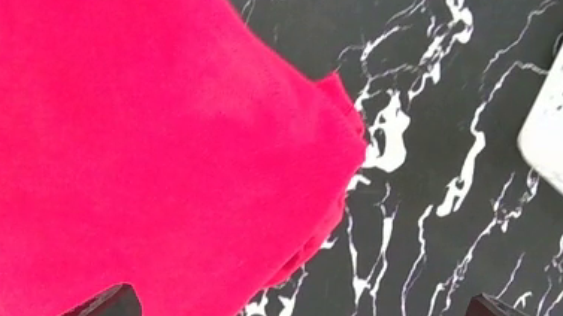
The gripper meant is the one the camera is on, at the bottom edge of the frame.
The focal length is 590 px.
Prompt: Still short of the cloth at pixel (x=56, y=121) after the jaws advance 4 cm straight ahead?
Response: yes

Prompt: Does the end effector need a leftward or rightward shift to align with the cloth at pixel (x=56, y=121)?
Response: left

